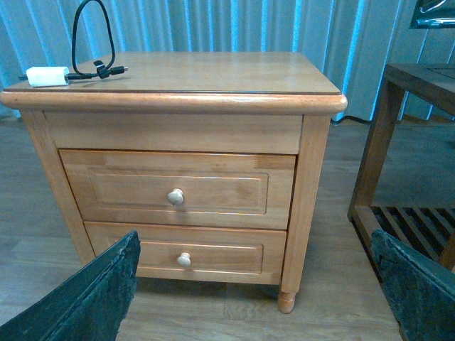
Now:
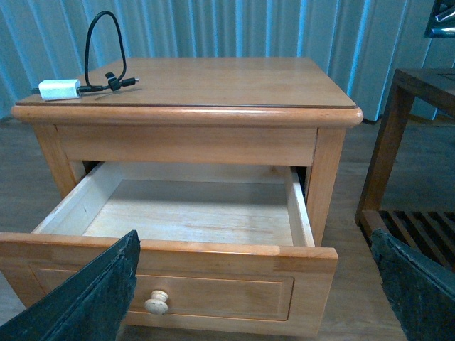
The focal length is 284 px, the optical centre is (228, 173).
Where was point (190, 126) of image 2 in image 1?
[177, 113]
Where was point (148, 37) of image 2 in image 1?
[145, 35]
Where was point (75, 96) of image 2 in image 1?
[64, 83]
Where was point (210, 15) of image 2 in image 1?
[206, 14]
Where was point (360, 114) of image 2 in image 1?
[344, 101]
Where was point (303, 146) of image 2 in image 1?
[289, 134]
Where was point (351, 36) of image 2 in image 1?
[346, 36]
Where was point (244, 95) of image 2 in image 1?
[231, 83]
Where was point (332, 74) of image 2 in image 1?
[327, 73]
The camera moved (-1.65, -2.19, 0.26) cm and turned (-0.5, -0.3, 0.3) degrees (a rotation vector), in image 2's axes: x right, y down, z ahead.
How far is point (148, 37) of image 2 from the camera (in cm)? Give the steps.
Same point in image 1: (145, 35)
Lens distortion: small
Without the rotation = (145, 35) rotated by (0.5, 0.3, -0.3) degrees = (146, 33)
Parallax in y = 33 - 37 = -4 px, too small to triangulate
Depth by eye ≈ 138.7 cm
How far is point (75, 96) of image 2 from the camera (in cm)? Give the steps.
Same point in image 1: (64, 83)
Lens distortion: small
Without the rotation = (64, 83) rotated by (0.5, 0.3, -0.3) degrees = (65, 81)
Parallax in y = 81 - 96 = -15 px
Pixels from centre = 81 - 173 = -92 px
Depth = (focal length · move down - pixels from centre · move ahead) / parallax = (284 · (-2.19) - (-92) · 0.26) / (-15) = (-621.96 - (-23.92)) / (-15) = -598.04 / (-15) = 39.9 cm
